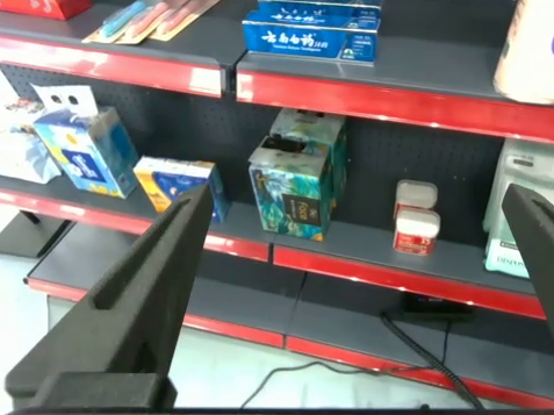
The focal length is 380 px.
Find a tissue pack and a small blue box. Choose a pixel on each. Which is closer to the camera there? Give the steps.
Tissue pack: at (289, 163), depth ≈ 66.6 cm
Small blue box: at (317, 36), depth ≈ 49.7 cm
Comparison: 49.7 < 66.6
Closer to the camera: small blue box
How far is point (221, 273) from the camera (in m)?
1.09
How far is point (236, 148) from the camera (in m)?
0.94
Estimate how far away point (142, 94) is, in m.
0.90
